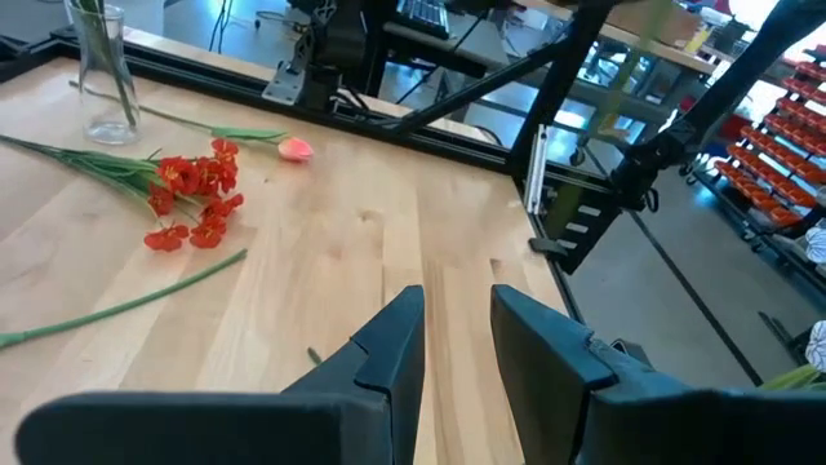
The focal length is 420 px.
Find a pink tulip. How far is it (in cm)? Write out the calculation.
Location: (293, 147)
Endpoints: (279, 149), (312, 149)
Size in pixels = 312 - 279 = 33 px
True size ≈ 4.5 cm
Distance = focal length · true size / size in pixels = 420 · 4.5 / 33 = 57.3 cm
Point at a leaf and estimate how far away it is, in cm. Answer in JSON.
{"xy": [251, 133], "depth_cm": 57.4}
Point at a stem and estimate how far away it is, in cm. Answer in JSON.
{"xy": [23, 336], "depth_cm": 29.8}
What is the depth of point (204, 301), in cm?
36.8
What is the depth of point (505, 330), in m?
0.09
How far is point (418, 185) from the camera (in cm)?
63.8
